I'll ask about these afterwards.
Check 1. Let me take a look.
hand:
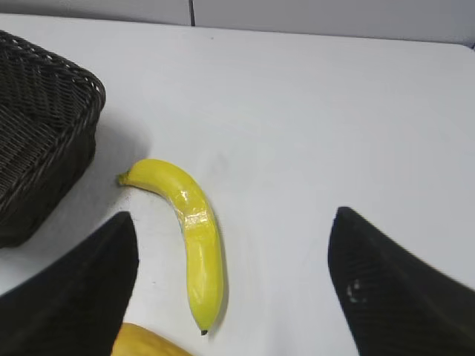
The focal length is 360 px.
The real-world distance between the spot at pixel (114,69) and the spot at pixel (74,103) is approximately 9.9 cm.
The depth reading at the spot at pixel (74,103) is 36.4 cm.
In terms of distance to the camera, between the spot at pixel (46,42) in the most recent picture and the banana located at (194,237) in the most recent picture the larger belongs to the spot at pixel (46,42) in the most recent picture.
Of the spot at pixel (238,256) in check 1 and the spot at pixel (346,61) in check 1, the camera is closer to the spot at pixel (238,256) in check 1.
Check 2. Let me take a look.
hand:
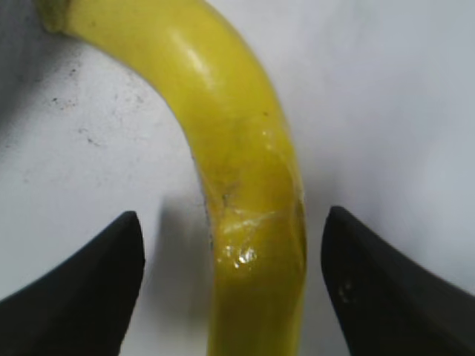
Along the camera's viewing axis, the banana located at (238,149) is 10.2 cm out.
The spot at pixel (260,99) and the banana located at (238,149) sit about 1.6 cm from each other.
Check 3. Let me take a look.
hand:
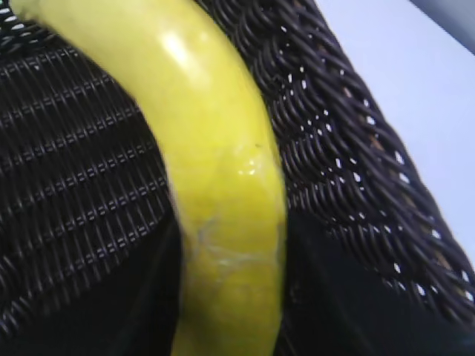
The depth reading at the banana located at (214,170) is 9.4 cm.
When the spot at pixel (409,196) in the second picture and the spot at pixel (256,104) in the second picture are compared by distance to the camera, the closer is the spot at pixel (256,104) in the second picture.
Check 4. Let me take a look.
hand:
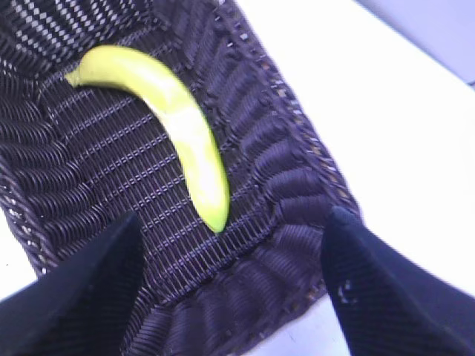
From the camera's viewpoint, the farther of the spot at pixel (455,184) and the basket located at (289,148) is the spot at pixel (455,184).
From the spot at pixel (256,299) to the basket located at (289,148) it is 11.2 cm.
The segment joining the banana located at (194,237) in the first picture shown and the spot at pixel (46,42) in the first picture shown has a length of 33.4 cm.
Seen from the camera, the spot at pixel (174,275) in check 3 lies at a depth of 9.6 cm.
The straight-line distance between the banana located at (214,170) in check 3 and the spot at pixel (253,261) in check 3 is 2.7 cm.
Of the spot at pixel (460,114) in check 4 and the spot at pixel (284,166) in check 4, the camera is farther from the spot at pixel (460,114) in check 4.
